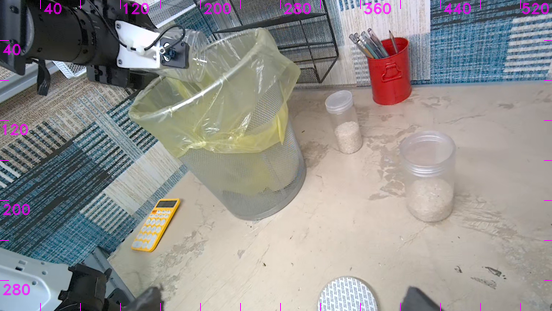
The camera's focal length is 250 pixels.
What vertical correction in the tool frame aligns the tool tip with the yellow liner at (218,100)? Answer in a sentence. Measured in the wrist cam image, the yellow liner at (218,100)'s vertical distance from the end effector's aim line is 0.011 m up.
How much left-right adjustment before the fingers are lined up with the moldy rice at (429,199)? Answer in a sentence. The lateral shift required before the jaws line up with the moldy rice at (429,199) is 0.204 m to the right.
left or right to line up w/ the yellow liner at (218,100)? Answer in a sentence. The lateral correction needed for the yellow liner at (218,100) is to the left.
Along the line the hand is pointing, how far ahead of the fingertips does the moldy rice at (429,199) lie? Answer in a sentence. For the fingertips to be even with the moldy rice at (429,199), the arm must advance 0.230 m.
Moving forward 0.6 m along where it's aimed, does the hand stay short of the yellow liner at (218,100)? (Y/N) N
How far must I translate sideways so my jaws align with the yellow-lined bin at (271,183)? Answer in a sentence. Taken left-right from the claw, the yellow-lined bin at (271,183) is located 0.027 m to the left.
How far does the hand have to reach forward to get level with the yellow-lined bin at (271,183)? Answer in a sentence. The approach depth from the fingertips to the yellow-lined bin at (271,183) is about 0.349 m.
